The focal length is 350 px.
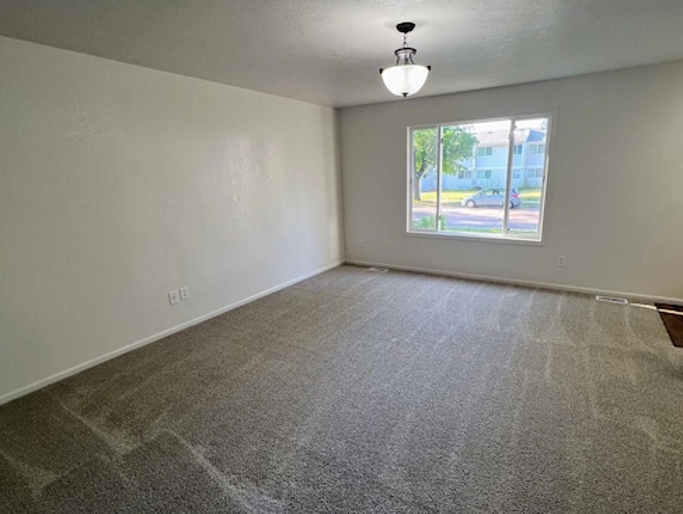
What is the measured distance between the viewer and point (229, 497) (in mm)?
1683

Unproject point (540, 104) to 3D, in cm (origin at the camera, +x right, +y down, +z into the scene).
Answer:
(225, -170, 386)

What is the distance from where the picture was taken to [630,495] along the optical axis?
153 centimetres

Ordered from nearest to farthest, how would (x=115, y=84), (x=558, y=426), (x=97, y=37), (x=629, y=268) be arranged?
(x=558, y=426)
(x=97, y=37)
(x=115, y=84)
(x=629, y=268)

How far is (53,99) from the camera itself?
2.62 m

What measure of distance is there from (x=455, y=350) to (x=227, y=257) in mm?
2585

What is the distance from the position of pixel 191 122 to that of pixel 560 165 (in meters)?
3.94

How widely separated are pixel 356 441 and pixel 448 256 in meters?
3.44

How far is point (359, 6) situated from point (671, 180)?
11.6 feet

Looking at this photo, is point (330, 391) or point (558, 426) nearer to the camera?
point (558, 426)

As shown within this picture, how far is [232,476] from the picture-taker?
1802 millimetres

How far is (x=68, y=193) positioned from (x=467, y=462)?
127 inches

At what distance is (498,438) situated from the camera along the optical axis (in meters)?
1.92

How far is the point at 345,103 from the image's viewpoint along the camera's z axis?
492 centimetres

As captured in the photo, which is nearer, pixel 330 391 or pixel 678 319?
pixel 330 391

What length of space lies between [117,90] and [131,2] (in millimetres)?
1197

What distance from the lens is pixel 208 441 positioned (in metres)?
2.06

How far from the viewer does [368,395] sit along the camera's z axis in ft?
7.82

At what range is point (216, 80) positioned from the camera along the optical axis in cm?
360

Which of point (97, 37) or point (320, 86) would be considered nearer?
point (97, 37)

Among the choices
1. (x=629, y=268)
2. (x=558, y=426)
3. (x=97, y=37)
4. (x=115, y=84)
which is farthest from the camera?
(x=629, y=268)

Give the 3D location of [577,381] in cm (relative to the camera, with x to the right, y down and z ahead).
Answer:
(166, 87, 238)

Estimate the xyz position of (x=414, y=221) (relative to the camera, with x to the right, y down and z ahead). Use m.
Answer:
(1.10, -0.53, 5.20)
